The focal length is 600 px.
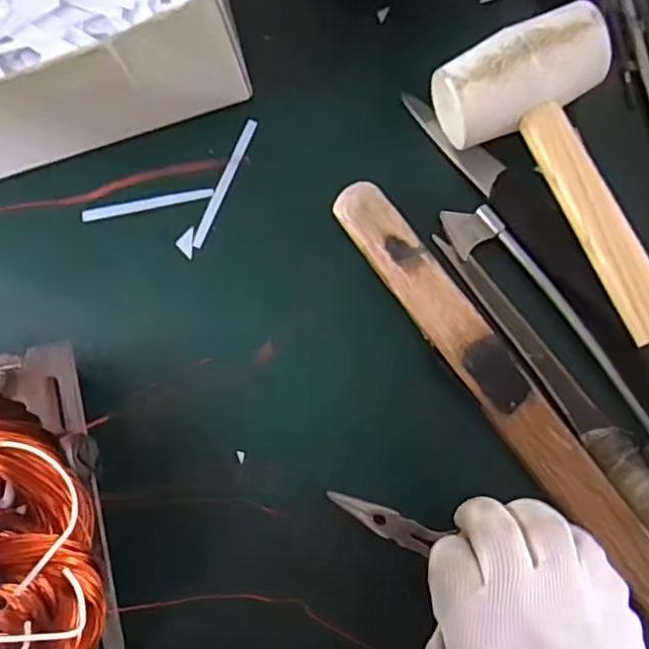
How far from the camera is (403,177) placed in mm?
354

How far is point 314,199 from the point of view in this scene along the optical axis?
359 millimetres

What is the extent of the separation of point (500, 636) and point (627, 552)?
100 millimetres

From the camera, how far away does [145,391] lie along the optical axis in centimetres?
35.1

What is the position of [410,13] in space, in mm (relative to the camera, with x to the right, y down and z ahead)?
(48, -169, 377)

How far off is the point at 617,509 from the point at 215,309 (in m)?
0.243

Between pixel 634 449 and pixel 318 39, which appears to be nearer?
pixel 634 449

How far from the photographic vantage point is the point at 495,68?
0.319m

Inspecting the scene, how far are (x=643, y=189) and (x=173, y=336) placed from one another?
0.900 feet

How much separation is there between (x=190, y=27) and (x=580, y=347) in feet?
0.824

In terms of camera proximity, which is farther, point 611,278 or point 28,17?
point 28,17

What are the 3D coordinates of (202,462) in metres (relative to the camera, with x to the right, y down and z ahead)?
(-0.072, 0.084, 0.343)

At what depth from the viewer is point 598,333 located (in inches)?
12.41

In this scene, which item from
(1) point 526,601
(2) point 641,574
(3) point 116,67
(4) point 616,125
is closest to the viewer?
(1) point 526,601

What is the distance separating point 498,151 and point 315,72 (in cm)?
11.8

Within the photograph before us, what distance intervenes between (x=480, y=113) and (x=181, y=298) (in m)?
0.188

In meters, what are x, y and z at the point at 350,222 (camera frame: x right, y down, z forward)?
(0.014, -0.050, 0.338)

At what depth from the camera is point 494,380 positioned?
0.307 m

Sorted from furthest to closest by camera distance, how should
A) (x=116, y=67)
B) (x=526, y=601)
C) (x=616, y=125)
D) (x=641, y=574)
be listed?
(x=616, y=125), (x=116, y=67), (x=641, y=574), (x=526, y=601)

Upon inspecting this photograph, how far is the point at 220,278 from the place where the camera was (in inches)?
14.17

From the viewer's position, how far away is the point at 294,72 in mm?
384

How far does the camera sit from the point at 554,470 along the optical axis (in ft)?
0.965

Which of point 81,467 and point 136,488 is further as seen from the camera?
point 136,488
